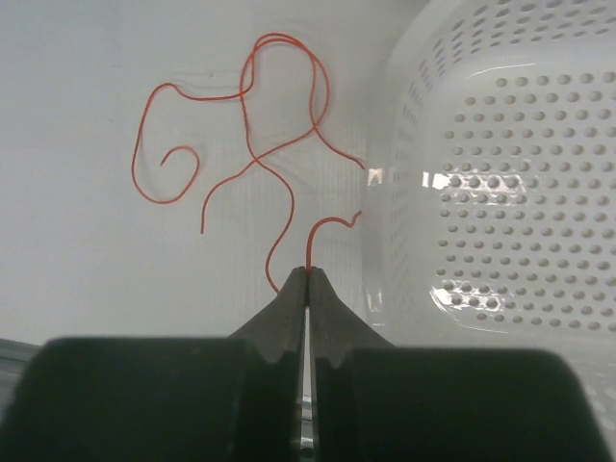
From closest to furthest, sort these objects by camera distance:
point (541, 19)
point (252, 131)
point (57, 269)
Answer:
1. point (541, 19)
2. point (252, 131)
3. point (57, 269)

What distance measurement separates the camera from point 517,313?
26.4 cm

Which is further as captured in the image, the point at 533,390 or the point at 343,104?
the point at 343,104

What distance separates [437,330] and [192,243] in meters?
0.209

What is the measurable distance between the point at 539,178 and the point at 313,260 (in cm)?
16.6

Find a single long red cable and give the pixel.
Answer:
(252, 144)

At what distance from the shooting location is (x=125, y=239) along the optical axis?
0.331 m

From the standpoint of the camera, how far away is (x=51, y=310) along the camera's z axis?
36.7cm

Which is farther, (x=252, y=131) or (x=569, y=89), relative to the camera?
(x=252, y=131)

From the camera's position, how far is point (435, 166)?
0.258 m

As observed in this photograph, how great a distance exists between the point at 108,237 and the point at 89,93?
12.3cm

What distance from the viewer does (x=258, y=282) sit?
0.309 meters

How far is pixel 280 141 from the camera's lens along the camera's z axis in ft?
0.929

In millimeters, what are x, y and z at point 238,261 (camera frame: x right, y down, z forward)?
(-58, 21, 310)

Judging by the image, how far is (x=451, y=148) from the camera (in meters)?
0.253

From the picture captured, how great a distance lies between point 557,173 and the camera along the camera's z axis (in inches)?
9.51

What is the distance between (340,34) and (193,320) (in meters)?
0.258

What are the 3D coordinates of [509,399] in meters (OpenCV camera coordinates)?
(0.016, 0.013, 0.030)
